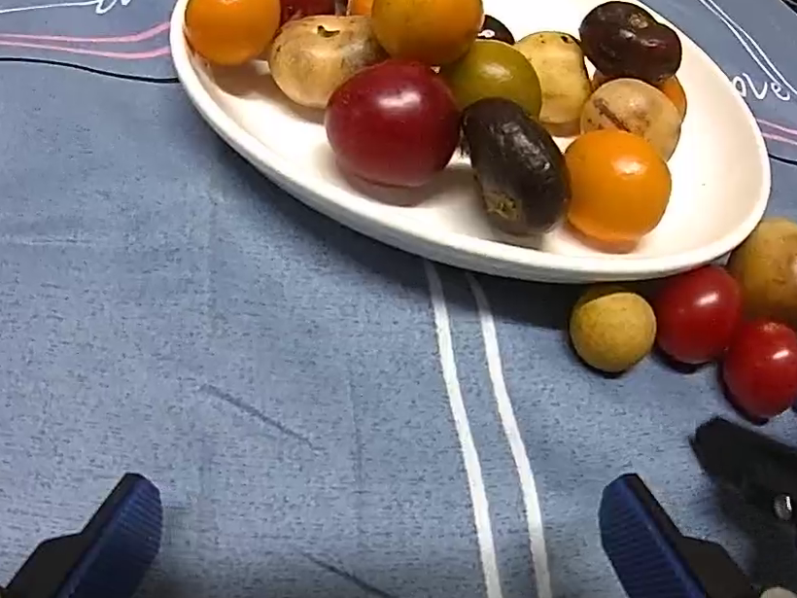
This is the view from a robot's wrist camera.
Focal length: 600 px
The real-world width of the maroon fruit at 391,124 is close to 39 mm.
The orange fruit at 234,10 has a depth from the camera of 180 mm.
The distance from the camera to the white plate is 220 mm.
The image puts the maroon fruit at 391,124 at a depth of 168 mm.
